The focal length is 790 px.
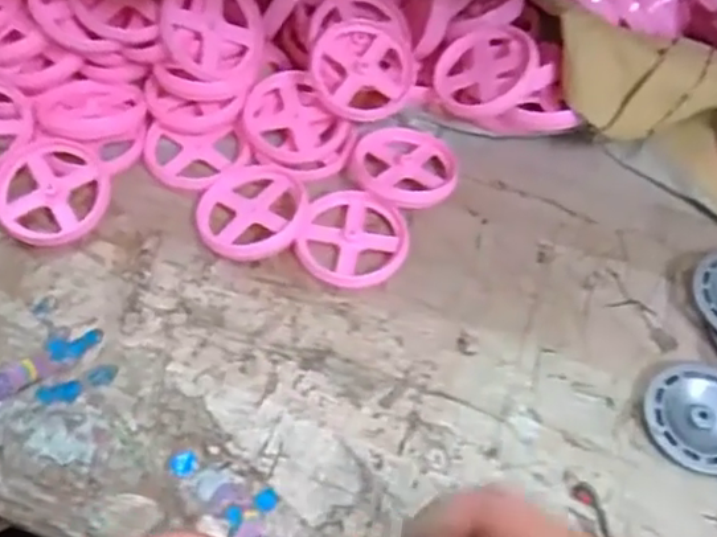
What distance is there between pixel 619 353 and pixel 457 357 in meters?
0.09

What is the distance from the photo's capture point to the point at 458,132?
0.52m

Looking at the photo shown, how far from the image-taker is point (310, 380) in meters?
0.42

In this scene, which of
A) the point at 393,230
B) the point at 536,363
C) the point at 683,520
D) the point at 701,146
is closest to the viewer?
the point at 683,520

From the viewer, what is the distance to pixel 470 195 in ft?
1.63

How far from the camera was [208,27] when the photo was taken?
19.26 inches

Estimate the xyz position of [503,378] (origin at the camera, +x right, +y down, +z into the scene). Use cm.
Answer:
(7.7, 5.9, 42.0)

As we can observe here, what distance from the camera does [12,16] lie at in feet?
1.61

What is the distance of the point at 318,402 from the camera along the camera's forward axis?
1.339 ft

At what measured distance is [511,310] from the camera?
1.470 ft

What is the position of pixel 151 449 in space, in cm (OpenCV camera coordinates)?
(-10.2, 8.9, 38.9)

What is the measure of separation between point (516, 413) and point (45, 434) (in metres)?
0.24

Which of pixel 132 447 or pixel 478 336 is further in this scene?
pixel 478 336

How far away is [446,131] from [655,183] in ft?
0.45

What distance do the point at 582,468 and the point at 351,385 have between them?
12.3 centimetres

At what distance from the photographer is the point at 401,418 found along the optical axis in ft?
1.33

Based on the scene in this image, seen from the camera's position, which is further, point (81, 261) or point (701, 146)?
point (701, 146)

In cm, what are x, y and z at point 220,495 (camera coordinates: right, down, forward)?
(-6.6, 10.8, 37.6)

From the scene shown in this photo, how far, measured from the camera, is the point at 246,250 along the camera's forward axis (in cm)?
45.4

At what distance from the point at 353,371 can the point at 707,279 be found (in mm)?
207

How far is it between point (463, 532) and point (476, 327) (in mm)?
158

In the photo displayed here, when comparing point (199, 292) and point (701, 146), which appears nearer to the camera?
point (199, 292)

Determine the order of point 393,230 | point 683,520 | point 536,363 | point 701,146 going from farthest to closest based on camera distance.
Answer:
point 701,146, point 393,230, point 536,363, point 683,520
